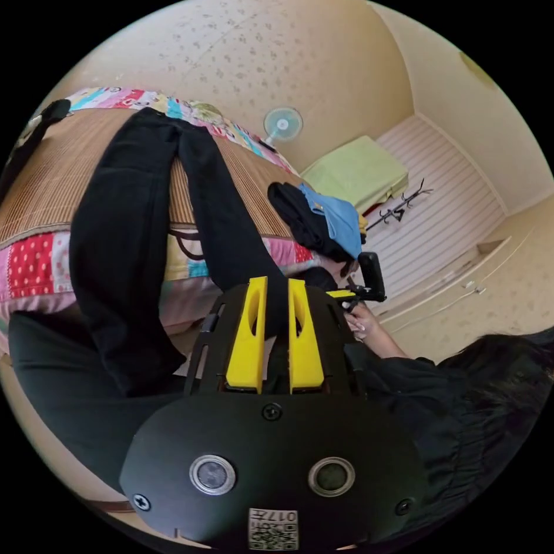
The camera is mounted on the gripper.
Determine whether pixel (x=162, y=234) or pixel (x=303, y=197) is closer to the camera. pixel (x=162, y=234)
Give me the direct distance from pixel (x=200, y=240) to pixel (x=331, y=154). around 280 cm
Range to pixel (x=348, y=160)? around 202 cm
Quick one: depth of pixel (x=379, y=180)? around 185 cm
From where this photo was taken, how far away is pixel (x=200, y=240)? around 30 cm
